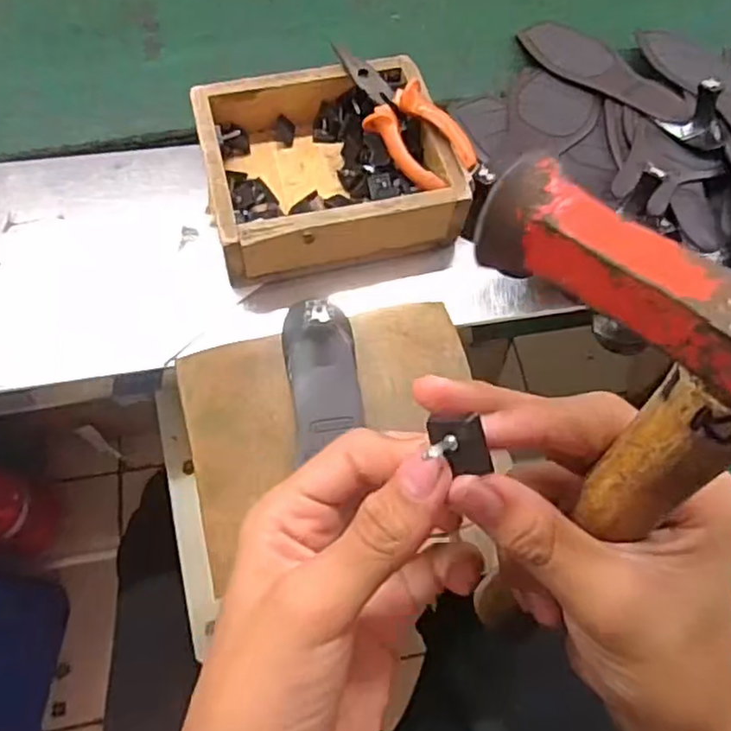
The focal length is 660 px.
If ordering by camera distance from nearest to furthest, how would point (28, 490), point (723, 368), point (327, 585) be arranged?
point (723, 368)
point (327, 585)
point (28, 490)

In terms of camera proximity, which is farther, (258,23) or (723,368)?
(258,23)

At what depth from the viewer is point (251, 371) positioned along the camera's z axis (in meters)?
0.430

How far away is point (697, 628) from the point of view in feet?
0.711

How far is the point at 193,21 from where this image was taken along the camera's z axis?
0.599 metres

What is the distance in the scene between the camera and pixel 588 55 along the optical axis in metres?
0.589

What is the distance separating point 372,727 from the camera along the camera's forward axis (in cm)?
24.0

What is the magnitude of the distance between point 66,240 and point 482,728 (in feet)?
1.556

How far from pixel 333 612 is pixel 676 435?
110mm

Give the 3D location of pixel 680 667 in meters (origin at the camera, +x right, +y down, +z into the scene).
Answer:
(0.097, 0.091, 0.216)

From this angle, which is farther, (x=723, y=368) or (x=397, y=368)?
(x=397, y=368)

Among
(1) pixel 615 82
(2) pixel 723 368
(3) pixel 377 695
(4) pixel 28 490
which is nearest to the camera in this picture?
(2) pixel 723 368

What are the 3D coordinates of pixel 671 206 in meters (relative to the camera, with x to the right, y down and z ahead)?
(0.233, -0.123, 0.494)

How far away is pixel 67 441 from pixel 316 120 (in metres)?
0.808

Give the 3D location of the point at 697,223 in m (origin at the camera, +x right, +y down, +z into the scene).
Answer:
(0.250, -0.108, 0.491)

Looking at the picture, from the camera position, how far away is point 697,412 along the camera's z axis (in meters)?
0.166

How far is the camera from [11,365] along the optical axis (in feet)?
1.499

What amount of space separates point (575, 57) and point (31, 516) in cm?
101.4

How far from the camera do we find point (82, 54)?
0.584 metres

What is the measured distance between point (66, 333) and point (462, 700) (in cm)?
41.2

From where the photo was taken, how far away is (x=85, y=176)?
50.4cm

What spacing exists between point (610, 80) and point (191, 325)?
423 millimetres

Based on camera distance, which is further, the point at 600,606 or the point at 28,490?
the point at 28,490
